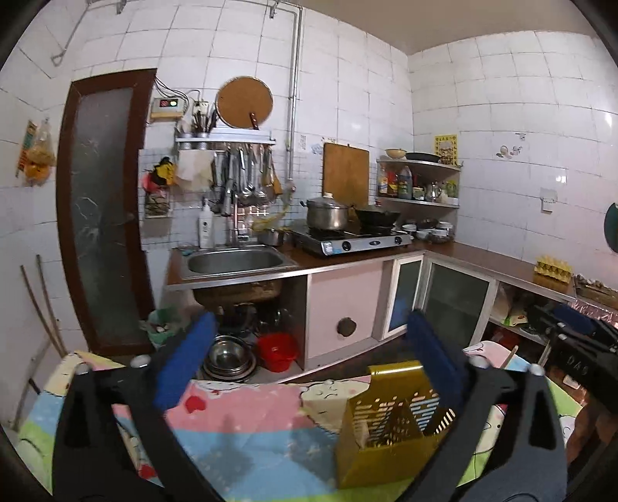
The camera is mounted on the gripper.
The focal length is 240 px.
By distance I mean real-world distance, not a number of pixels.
The distance from the spot at pixel (x=262, y=50) to the spot at pixel (x=273, y=180) is 97 cm.
Relative to the camera, the spot at pixel (x=388, y=403) sits at a depth of 23 cm.
In camera coordinates, the spot at pixel (x=273, y=180) has a depth of 141 cm.
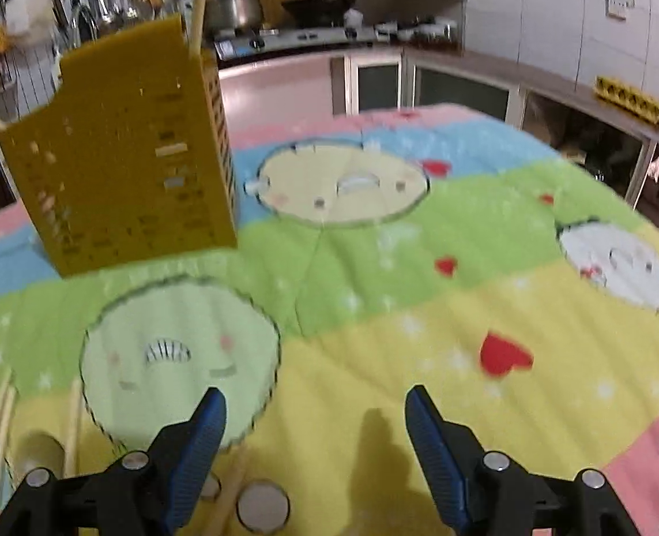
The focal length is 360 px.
The distance from the spot at pixel (x=464, y=64) to the spot at pixel (x=454, y=431) is 142 cm.
Relative to the camera, the spot at pixel (x=560, y=47) sits at a depth of 117 cm.
In camera coordinates, the spot at pixel (x=99, y=140) has a depth of 17 cm.
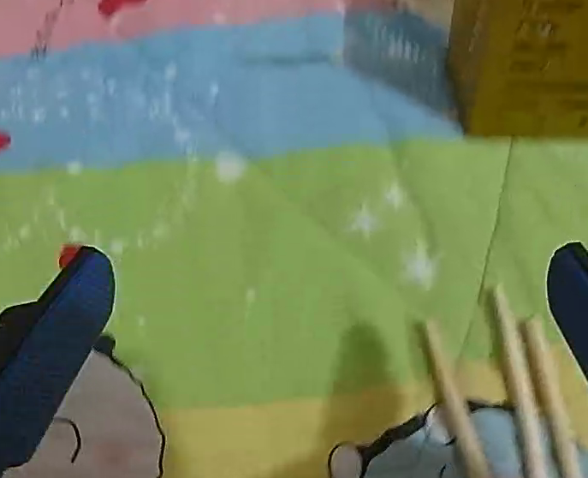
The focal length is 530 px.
The distance from the spot at pixel (x=99, y=271) to the spot at pixel (x=470, y=117) is 20 cm.
Relative to the camera, the spot at pixel (x=401, y=282) sits at a depth of 20 cm.
In camera coordinates, the spot at pixel (x=115, y=10) has a depth of 33 cm.
